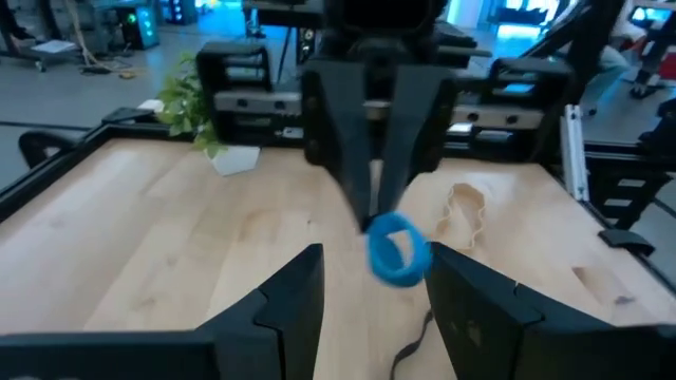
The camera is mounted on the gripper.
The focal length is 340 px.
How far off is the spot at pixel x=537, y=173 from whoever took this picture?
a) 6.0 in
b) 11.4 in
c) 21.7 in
c) 21.7 in

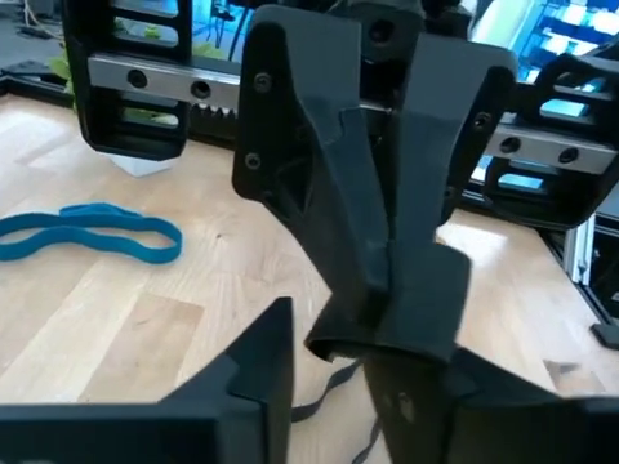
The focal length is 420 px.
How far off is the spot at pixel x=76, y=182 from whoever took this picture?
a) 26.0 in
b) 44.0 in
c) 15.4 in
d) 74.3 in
c) 15.4 in

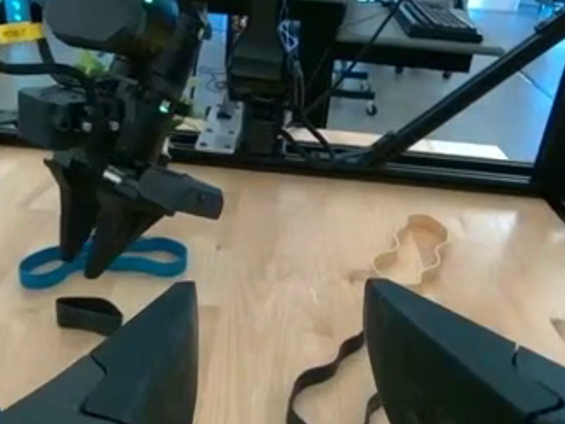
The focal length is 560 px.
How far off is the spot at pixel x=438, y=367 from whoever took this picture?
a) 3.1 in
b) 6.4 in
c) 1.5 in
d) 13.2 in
a) 3.1 in

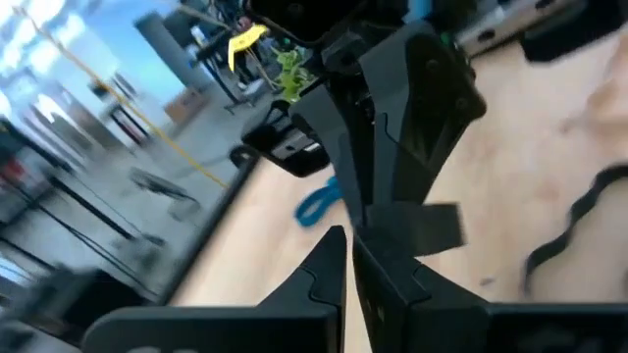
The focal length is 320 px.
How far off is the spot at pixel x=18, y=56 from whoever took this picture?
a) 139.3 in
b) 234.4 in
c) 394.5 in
a) 139.3 in

